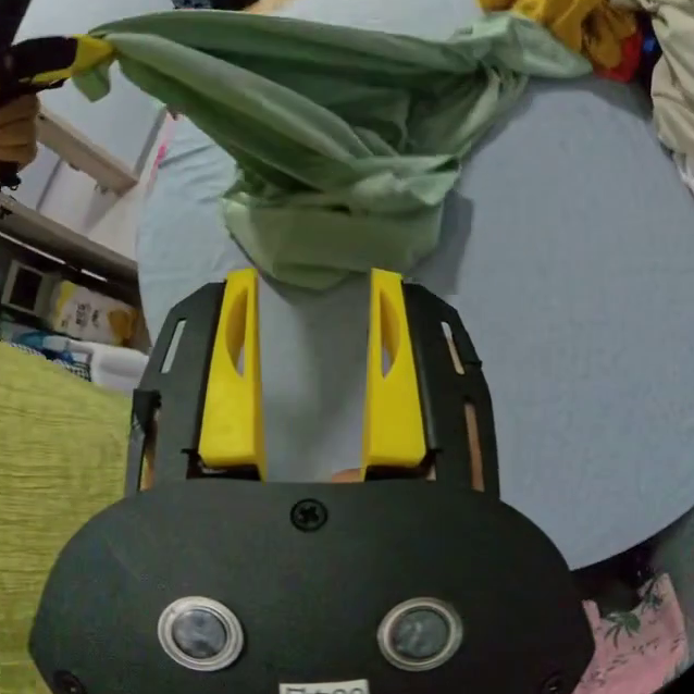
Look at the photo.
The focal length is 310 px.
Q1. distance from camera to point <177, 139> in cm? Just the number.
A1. 58.7

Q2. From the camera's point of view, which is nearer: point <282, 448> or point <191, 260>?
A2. point <282, 448>

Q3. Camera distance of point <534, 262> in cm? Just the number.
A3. 33.5

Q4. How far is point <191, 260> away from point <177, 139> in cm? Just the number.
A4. 40.9

